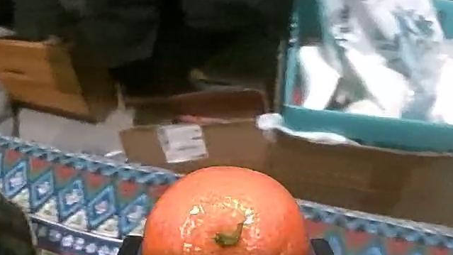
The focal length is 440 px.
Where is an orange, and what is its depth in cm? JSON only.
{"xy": [225, 253], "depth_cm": 9.7}
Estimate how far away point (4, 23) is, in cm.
95.8
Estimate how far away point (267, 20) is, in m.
0.614
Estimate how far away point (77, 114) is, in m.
0.977
